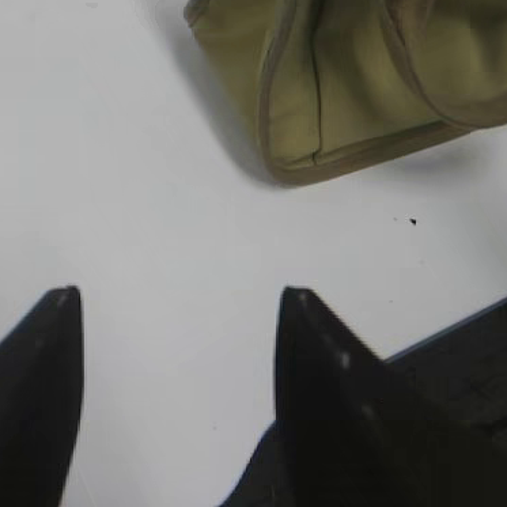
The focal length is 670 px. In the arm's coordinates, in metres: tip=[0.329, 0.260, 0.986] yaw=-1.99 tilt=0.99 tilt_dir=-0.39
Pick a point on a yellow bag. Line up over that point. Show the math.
Yellow bag: at (383, 6)
Spot straight below the gripper: below the image
Offset right in the image ≈ 0.094 m
Offset up in the image ≈ 0.200 m
Image right, in the arm's axes = (cos(yaw), sin(yaw)) = (cos(-1.99), sin(-1.99)) = (-0.407, -0.913)
Image up, in the arm's axes = (-sin(yaw), cos(yaw)) = (0.913, -0.407)
Move = offset right * image right + offset up * image up = 0.094 * (-0.407, -0.913) + 0.200 * (0.913, -0.407) = (0.144, -0.167) m
New position = tip + move = (0.329, 0.260) + (0.144, -0.167) = (0.473, 0.093) m
Distance to move = sqrt(0.144^2 + (-0.167)^2) = 0.221 m
Already lined up (within 0.02 m)? 0.221 >= 0.02, so no
